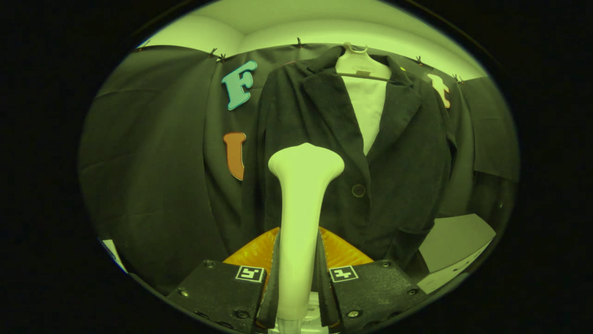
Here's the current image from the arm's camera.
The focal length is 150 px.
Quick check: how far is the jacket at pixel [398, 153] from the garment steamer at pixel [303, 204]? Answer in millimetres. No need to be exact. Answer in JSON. {"answer_mm": 182}
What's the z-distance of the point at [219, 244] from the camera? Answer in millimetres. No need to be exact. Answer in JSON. {"answer_mm": 842}
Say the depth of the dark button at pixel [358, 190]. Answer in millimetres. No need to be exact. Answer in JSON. {"answer_mm": 214}
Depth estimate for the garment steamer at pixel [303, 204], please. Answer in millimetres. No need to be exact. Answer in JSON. {"answer_mm": 123}
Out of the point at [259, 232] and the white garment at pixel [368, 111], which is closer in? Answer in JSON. {"answer": "white garment at pixel [368, 111]"}
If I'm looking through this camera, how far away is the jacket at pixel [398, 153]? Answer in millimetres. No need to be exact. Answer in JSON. {"answer_mm": 199}
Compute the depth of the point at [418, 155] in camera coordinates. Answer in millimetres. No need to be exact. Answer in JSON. {"answer_mm": 193}
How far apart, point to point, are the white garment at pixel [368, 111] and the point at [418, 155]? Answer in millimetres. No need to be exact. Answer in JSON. {"answer_mm": 120}
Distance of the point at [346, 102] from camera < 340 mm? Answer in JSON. {"answer": true}
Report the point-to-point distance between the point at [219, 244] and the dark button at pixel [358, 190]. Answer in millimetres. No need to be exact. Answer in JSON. {"answer_mm": 1104}
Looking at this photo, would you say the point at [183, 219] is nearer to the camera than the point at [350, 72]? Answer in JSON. {"answer": false}
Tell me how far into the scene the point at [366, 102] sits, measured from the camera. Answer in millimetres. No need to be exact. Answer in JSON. {"answer_mm": 210}
